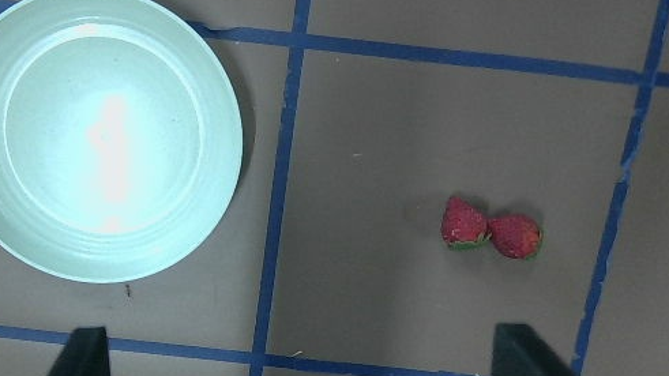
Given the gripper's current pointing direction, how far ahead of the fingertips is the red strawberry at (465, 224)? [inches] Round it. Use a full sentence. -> The approach-axis offset between the TCP and the red strawberry at (465, 224) is 11 inches.
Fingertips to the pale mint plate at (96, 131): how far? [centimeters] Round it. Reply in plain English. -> Straight-line range from the fingertips to the pale mint plate at (96, 131): 32 centimeters.
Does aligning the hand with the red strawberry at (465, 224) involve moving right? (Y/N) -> Y
